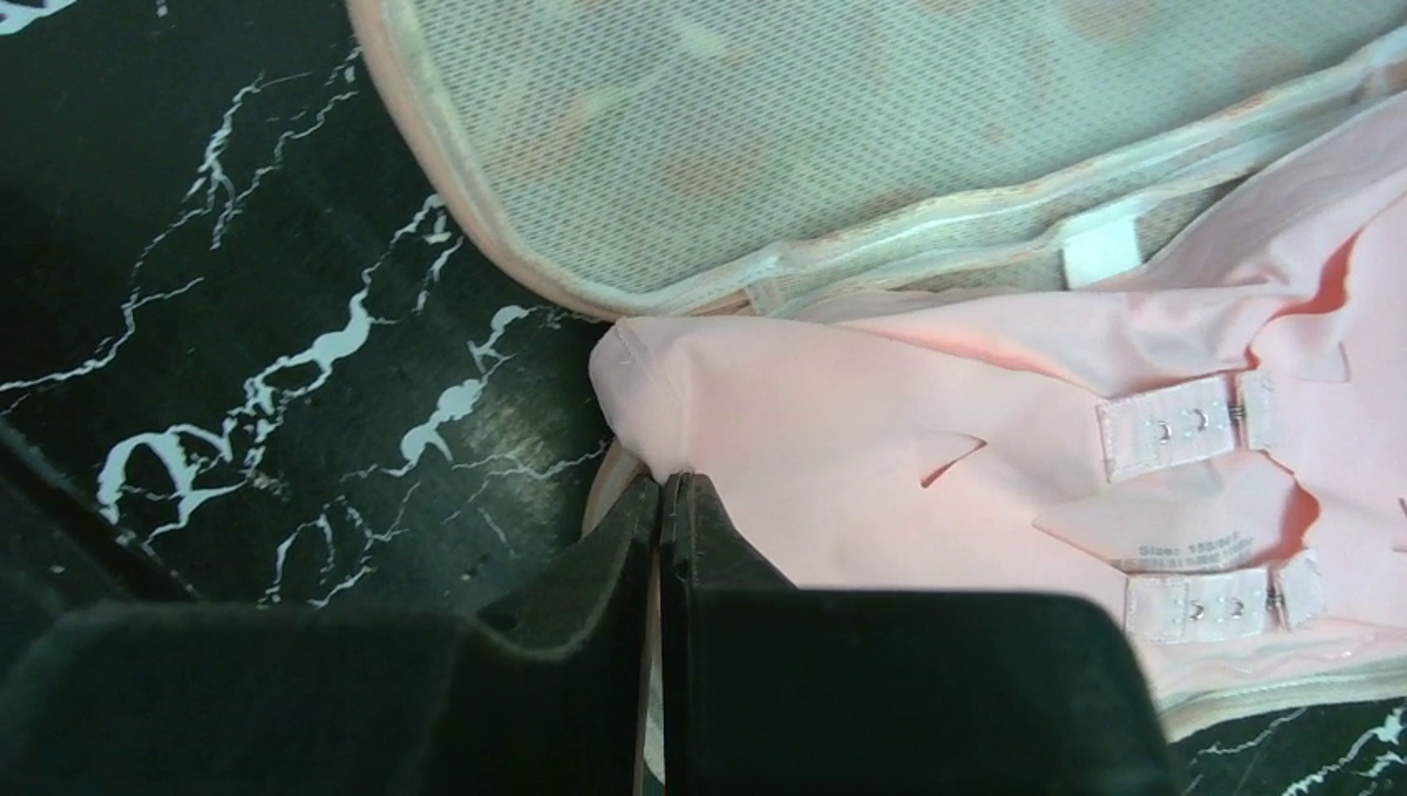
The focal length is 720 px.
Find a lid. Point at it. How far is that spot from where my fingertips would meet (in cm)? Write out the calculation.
Where the fingertips would meet: pixel (664, 488), depth ≈ 14.9 cm
Lid: pixel (701, 156), depth ≈ 19.0 cm
Ahead = object depth - fingertip depth = 19.0 - 14.9 = 4.1 cm
Right of the fingertips ≈ 0.7 cm
Down from the fingertips ≈ -8.3 cm
Distance = √(ahead² + right² + down²) = √(4.1² + 0.7² + (-8.3)²) = 9.3 cm
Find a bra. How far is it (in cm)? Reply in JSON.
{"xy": [1120, 443], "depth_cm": 17.4}
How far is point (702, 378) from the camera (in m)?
0.163
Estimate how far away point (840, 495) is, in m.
0.176
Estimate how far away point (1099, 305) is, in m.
0.175
